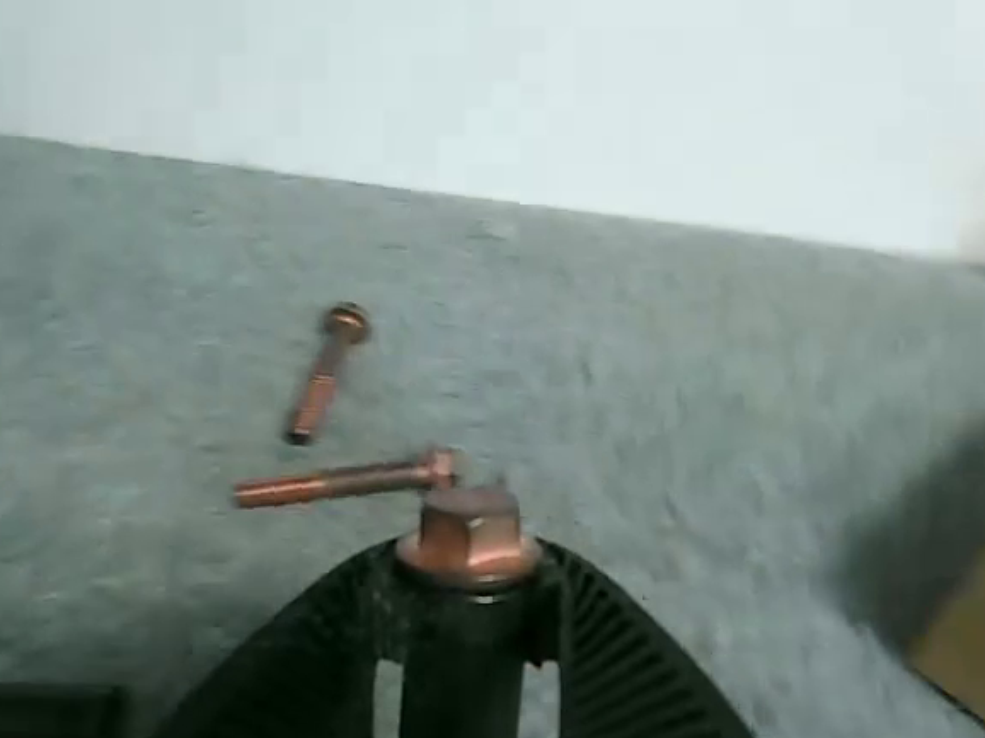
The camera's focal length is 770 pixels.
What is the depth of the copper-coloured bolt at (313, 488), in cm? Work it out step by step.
True size ≈ 7.8 cm
Endpoints: (236, 501), (458, 464)
Size in the image = √((458 − 236)² + (501 − 464)²) = 225 px
Depth = focal length × true size ÷ size in the image = 770 × 7.8 ÷ 225 = 26.7 cm
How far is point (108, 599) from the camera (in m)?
0.229
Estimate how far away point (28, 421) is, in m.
0.283
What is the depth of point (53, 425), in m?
0.282
